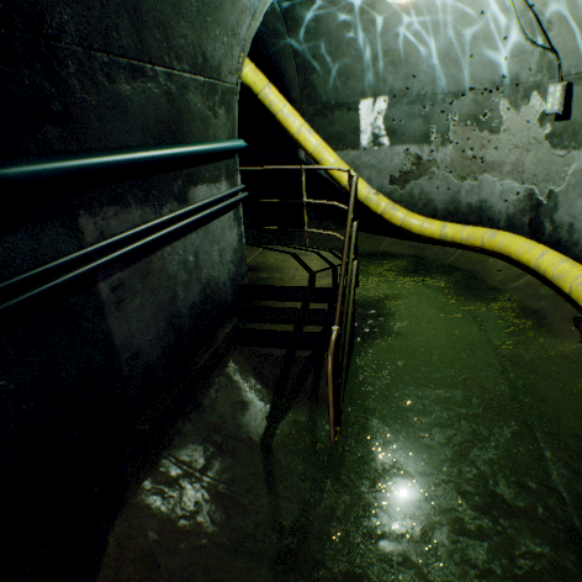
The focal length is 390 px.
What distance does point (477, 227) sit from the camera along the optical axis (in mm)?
7286

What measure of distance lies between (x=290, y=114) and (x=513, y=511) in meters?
7.12

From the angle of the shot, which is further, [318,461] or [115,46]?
[318,461]

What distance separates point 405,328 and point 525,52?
14.7ft

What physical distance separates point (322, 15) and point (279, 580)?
7.98 m

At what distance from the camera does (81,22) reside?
217cm

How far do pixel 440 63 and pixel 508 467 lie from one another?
6.66m

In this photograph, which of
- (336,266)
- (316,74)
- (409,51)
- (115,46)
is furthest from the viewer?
(316,74)

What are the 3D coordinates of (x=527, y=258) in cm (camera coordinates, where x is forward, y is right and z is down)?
(598, 367, -51)

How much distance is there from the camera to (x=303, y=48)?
7581 mm

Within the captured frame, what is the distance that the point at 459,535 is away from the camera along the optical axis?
2792mm

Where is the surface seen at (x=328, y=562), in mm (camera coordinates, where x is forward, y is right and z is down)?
(2703, 259, 1831)

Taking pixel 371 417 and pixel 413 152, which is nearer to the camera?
pixel 371 417

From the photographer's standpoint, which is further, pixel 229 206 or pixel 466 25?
pixel 466 25

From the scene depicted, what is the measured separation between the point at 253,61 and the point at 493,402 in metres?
10.3

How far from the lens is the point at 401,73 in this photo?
24.2 ft

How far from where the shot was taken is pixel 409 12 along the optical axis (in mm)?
6334

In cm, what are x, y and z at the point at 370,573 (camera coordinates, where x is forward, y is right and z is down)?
(261, 53, 185)

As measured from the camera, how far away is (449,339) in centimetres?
526

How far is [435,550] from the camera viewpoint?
2.71 m

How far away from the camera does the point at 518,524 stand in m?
2.83

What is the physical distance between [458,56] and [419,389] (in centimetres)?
575

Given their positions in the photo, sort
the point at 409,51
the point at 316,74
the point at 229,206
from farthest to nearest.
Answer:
the point at 316,74
the point at 409,51
the point at 229,206
